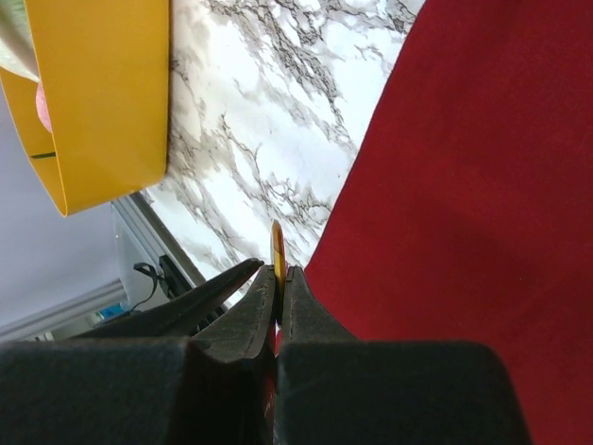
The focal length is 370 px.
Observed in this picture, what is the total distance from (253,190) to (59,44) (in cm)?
18.4

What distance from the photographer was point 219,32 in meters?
0.299

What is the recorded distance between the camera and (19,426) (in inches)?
1.17

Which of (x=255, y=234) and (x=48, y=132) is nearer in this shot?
(x=255, y=234)

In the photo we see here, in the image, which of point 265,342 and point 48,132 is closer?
point 265,342

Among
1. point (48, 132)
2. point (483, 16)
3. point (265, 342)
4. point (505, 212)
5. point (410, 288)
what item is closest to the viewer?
point (265, 342)

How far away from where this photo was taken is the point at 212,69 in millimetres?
322

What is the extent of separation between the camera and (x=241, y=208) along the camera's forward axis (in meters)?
0.354

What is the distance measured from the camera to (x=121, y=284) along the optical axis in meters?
0.789

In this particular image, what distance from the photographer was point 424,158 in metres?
0.198

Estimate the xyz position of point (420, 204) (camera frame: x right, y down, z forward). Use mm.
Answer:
(70, -10, 209)

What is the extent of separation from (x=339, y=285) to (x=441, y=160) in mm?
127

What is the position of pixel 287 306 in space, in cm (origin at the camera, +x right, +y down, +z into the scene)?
(-0.2, 2.3, 9.9)

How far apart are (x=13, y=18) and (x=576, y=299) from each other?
44.9cm

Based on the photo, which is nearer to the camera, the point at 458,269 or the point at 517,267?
the point at 517,267

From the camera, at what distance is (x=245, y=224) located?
35.7 cm

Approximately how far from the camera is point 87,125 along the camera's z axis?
1.084ft

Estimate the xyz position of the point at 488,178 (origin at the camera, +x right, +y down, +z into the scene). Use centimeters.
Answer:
(9.3, -2.1, 17.7)

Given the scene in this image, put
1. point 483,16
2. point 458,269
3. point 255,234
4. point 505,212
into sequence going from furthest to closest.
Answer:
point 255,234 > point 458,269 > point 505,212 > point 483,16

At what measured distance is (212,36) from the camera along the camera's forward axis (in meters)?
0.308

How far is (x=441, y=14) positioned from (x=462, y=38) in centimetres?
1.4

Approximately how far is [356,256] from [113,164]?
0.271 meters

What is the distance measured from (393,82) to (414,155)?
0.040 meters
